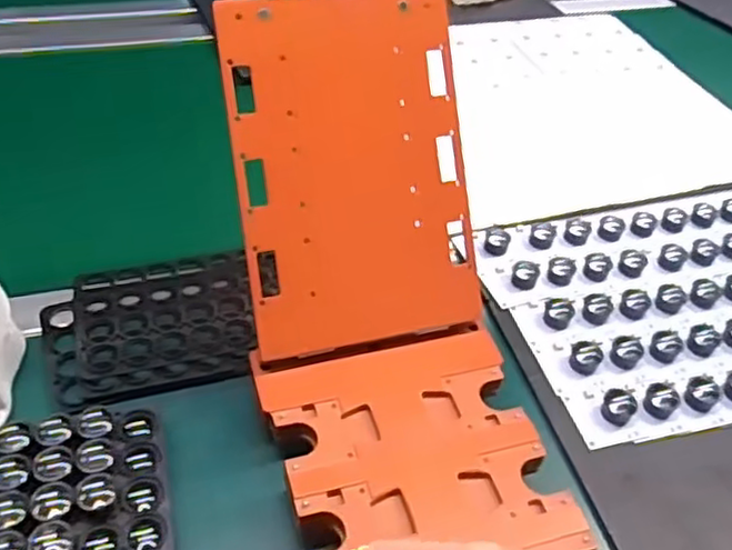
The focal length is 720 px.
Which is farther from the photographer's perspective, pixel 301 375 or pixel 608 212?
pixel 608 212

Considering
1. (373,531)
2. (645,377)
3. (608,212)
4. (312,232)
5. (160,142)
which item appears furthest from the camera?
(160,142)

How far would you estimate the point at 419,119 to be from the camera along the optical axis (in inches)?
19.27

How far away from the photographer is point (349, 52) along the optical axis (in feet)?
1.55

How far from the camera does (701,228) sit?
0.66 meters

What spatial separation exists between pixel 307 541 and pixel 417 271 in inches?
7.35

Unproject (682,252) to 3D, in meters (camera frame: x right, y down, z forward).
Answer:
(0.276, -0.020, 0.632)

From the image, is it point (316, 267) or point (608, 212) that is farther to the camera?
point (608, 212)

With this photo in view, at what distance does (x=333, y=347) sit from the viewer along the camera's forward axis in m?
0.49

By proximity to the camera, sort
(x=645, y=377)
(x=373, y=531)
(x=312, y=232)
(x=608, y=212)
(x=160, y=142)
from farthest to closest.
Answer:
(x=160, y=142), (x=608, y=212), (x=645, y=377), (x=312, y=232), (x=373, y=531)

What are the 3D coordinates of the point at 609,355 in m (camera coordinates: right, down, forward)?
(0.181, 0.059, 0.544)

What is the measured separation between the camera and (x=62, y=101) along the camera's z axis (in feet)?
3.31

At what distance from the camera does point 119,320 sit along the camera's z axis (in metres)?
0.52

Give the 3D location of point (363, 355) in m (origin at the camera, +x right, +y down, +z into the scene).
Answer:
(-0.002, 0.054, 0.497)

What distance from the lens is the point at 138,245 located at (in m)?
1.15

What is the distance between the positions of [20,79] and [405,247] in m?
0.73

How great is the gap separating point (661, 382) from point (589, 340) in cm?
5.7

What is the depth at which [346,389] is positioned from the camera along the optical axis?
47.8 cm

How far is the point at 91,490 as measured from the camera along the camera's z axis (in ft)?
1.36

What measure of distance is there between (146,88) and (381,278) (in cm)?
68.5

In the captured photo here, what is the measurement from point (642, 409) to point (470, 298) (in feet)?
0.46

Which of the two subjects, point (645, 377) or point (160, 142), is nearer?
point (645, 377)

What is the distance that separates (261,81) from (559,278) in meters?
0.30
